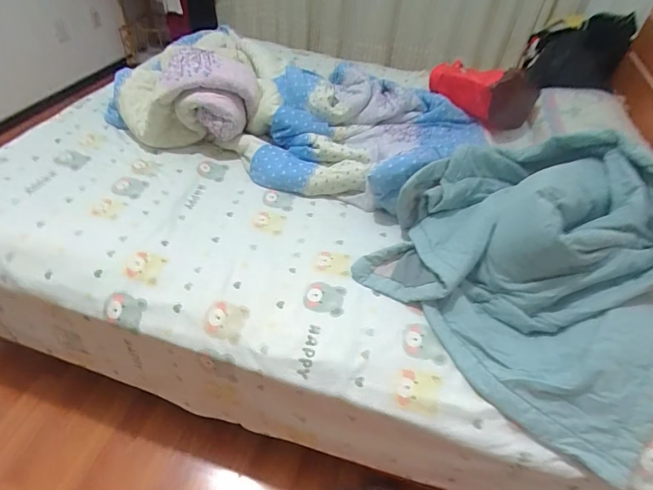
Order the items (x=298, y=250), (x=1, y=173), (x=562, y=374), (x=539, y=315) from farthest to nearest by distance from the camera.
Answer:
(x=1, y=173)
(x=298, y=250)
(x=539, y=315)
(x=562, y=374)

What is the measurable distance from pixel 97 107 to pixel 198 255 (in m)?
0.965

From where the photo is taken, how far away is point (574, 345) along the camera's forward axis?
2.565 feet

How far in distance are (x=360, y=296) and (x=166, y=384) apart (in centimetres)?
53.4

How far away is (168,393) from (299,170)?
2.368 ft

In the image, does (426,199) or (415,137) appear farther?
(415,137)

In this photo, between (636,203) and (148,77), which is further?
(148,77)

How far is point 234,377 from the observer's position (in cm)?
84.0

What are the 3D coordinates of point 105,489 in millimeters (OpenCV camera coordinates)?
(-618, 681, 1035)

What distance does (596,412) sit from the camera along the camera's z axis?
0.716m

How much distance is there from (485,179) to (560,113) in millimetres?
721

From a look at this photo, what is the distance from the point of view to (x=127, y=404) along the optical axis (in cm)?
118.9

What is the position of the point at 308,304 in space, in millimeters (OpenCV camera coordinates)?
(-42, 137, 892)

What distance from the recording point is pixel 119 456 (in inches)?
43.05

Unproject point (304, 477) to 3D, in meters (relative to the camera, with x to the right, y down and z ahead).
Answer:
(-0.064, 0.656, 1.066)

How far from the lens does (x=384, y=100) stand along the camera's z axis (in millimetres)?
1505

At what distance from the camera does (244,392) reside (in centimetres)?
86.4

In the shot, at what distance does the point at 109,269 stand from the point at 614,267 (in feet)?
3.638

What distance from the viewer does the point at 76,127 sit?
1.415 meters

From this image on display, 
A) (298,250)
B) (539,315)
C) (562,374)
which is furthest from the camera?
(298,250)

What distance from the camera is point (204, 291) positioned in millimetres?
905

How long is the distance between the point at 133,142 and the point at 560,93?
1634mm

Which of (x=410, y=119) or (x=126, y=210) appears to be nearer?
(x=126, y=210)
